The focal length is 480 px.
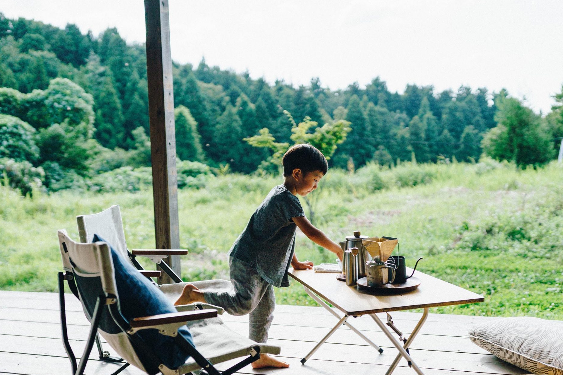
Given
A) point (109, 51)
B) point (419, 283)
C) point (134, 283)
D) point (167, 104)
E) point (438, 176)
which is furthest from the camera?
point (109, 51)

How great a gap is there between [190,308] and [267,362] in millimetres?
775

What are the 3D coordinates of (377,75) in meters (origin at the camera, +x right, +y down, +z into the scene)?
(1.29, -1.50, 6.45)

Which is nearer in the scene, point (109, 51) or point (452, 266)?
point (452, 266)

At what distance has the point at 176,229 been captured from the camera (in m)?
3.32

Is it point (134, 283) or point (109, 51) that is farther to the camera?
point (109, 51)

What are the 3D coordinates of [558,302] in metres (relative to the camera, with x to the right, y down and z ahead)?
(2.56, 1.06, 4.34)

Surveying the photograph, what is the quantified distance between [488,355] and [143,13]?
7103 mm

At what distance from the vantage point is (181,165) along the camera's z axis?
284 inches

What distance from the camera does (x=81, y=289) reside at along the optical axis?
191 cm

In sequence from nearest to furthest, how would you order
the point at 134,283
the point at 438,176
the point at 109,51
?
1. the point at 134,283
2. the point at 438,176
3. the point at 109,51

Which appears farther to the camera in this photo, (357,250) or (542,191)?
(542,191)

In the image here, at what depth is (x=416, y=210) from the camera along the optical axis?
5.94 metres

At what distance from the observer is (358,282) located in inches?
84.6

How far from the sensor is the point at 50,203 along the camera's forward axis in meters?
7.14

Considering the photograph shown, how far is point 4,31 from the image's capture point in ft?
25.7

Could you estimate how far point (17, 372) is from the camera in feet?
8.95

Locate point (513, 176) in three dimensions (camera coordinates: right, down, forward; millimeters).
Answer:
(2763, -137, 5646)

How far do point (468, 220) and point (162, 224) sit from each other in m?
3.79

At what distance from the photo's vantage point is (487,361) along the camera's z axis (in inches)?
104

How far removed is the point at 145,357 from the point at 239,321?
5.76 ft

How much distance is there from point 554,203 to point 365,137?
95.9 inches

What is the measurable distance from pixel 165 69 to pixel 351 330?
6.73 ft
